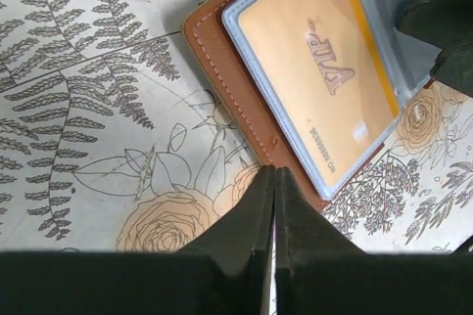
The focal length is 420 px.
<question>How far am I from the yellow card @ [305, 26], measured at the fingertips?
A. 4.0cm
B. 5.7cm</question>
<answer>B</answer>
